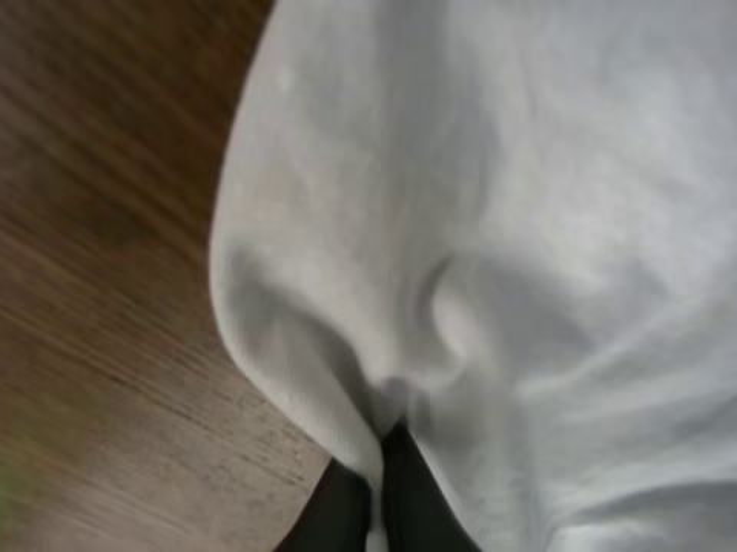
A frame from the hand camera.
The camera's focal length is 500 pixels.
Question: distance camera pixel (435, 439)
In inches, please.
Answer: Depth: 4.0 inches.

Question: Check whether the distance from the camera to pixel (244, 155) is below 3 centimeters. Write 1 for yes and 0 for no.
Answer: 0

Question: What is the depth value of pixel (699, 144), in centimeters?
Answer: 7.5 centimeters.

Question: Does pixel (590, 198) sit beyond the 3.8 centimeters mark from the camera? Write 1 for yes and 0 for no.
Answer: 1

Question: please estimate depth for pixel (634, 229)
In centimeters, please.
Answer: It's roughly 8.2 centimeters from the lens.

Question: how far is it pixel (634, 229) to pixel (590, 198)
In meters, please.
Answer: About 0.011 meters apart.

